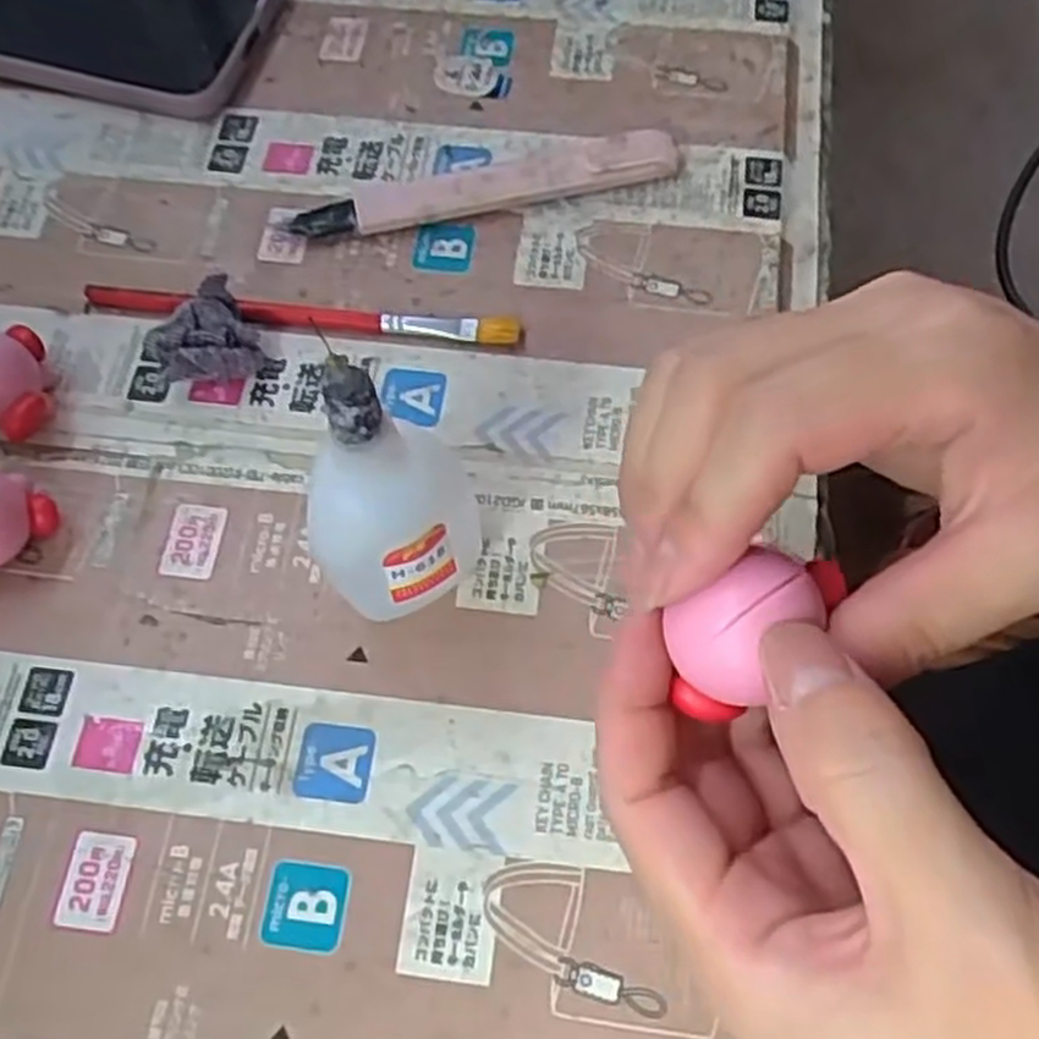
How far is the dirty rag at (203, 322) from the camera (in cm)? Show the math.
Edges: (143, 359), (238, 307)
Physical size parallel to the image plane: about 3.5 cm
Apparent size = sqrt((238 - 143)^2 + (359 - 307)^2) = 108 px
Focal length: about 960 px
Depth = focal length * physical size / apparent size = 960 * 3.5 / 108 = 31.1 cm
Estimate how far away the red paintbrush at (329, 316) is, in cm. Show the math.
Edges: (85, 299), (522, 333)
Physical size parallel to the image plane: about 14.6 cm
Apparent size = sqrt((522 - 85)^2 + (333 - 299)^2) = 438 px
Depth = focal length * physical size / apparent size = 960 * 14.6 / 438 = 32.0 cm
